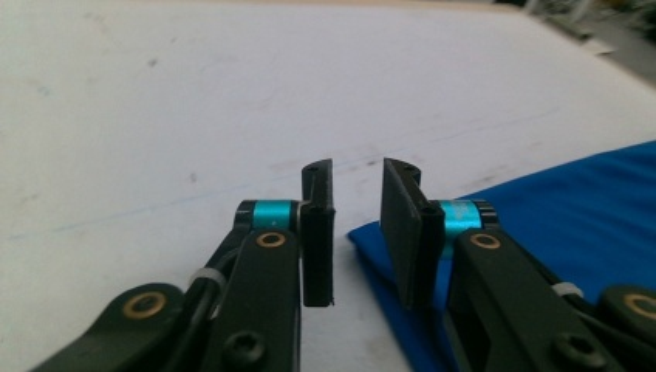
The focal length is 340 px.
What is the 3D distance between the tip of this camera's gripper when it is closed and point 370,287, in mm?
50

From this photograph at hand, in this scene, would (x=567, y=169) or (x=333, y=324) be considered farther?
(x=567, y=169)

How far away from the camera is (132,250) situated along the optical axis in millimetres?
128

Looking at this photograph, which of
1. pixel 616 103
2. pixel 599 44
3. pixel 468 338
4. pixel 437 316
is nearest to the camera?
pixel 468 338

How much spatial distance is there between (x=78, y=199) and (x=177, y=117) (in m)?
0.066

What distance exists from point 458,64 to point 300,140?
0.207m

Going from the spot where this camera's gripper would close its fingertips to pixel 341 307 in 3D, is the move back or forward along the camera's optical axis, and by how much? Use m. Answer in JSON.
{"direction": "forward", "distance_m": 0.020}

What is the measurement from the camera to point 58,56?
7.65 inches

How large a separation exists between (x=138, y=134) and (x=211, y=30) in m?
0.127

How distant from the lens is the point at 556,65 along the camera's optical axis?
15.03 inches

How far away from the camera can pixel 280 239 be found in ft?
0.242

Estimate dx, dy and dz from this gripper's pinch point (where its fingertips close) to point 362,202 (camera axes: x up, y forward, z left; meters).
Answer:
(-0.006, 0.060, -0.008)

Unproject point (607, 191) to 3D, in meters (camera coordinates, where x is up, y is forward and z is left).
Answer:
(-0.003, 0.224, -0.188)

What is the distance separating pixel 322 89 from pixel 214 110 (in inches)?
3.07

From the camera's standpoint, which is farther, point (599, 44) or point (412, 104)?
point (599, 44)

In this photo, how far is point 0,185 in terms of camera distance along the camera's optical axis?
13.4 cm

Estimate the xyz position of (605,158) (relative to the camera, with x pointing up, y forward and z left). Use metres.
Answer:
(0.020, 0.248, -0.206)

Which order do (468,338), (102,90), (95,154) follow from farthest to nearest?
1. (102,90)
2. (95,154)
3. (468,338)

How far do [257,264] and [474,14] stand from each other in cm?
49.0

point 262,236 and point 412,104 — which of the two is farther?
point 412,104

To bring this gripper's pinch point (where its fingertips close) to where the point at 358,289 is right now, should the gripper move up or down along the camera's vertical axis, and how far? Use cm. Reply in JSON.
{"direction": "down", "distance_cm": 4.0}

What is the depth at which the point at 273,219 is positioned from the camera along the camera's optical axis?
88 mm

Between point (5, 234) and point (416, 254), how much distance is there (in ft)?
0.475

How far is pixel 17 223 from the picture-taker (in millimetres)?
125

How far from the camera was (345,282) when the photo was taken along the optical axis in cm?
14.0

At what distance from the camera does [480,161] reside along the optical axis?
21.9cm

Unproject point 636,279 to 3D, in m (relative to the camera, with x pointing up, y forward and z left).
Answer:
(-0.049, 0.177, -0.163)
